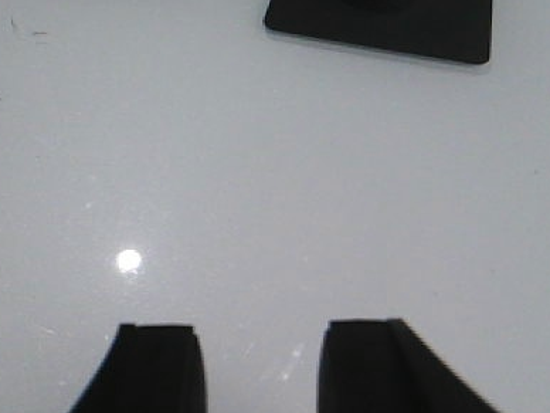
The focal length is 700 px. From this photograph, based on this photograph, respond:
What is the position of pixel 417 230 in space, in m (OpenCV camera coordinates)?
(0.082, 0.014, 0.408)

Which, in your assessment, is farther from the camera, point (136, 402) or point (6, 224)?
point (6, 224)

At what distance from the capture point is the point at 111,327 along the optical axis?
0.36 meters

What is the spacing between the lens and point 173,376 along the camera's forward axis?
9.5 centimetres

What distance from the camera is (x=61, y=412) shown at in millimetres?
331

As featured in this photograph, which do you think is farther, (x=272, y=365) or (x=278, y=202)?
(x=278, y=202)

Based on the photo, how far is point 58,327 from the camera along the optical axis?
0.36 metres

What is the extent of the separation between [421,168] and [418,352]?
1.138 ft

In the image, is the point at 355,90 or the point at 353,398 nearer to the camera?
the point at 353,398

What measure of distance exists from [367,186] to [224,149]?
92 millimetres

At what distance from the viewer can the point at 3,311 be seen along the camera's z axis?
0.36 m

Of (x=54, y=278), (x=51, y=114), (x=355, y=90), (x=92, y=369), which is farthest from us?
(x=355, y=90)

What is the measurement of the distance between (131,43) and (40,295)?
0.21 meters

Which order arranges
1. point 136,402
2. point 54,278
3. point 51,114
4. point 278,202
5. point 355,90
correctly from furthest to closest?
point 355,90, point 51,114, point 278,202, point 54,278, point 136,402

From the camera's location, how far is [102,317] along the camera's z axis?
362 mm

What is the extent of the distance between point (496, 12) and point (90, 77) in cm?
30.7

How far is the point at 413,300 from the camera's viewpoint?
1.245 ft

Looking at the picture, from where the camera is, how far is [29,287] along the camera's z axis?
1.213 ft

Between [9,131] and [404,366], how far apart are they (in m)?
0.39

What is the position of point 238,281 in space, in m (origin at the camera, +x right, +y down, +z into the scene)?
(-0.020, 0.041, 0.379)

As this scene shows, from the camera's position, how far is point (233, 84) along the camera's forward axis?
472 mm

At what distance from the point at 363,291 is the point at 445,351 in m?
0.05

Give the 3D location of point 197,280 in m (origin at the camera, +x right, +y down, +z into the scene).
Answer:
(-0.042, 0.040, 0.379)
